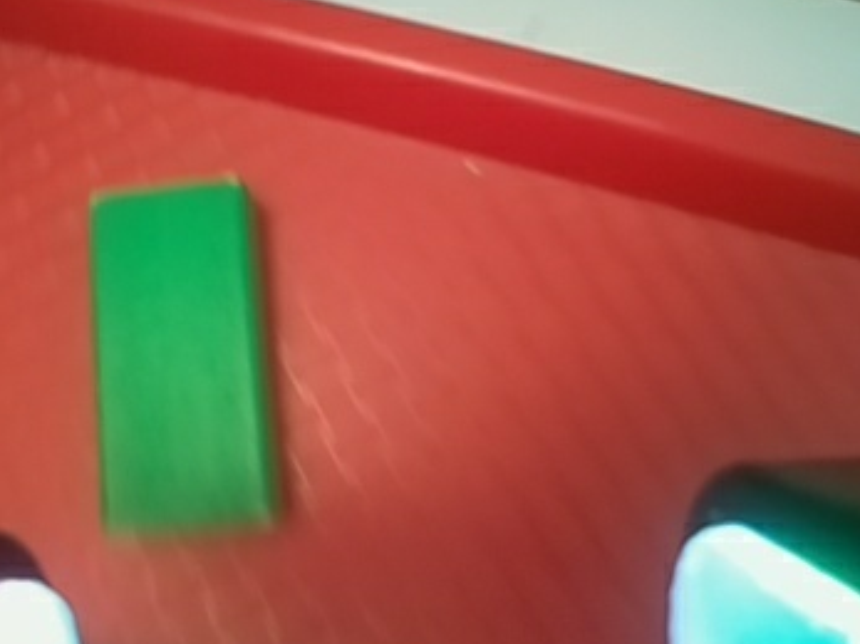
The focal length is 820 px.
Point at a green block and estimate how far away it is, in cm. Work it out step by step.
Location: (182, 348)
Edge pixels: (171, 189), (192, 528)
Apparent span = √((192 − 171)² + (528 − 189)²) = 340 px
Actual span ≈ 6.0 cm
Depth = focal length × actual span / apparent span = 820 × 6.0 / 340 = 14.5 cm
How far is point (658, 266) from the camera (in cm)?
15.8
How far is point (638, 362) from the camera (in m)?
0.154
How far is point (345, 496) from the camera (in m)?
0.151
